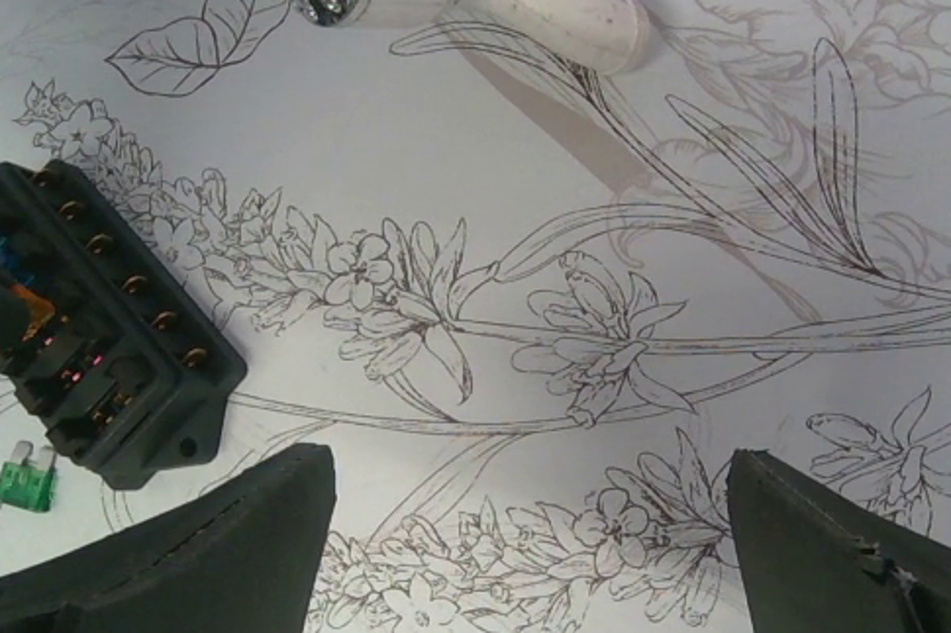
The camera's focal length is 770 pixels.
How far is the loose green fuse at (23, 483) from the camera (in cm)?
23.3
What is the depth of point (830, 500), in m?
0.113
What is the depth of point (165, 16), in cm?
24.1
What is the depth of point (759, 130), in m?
0.200
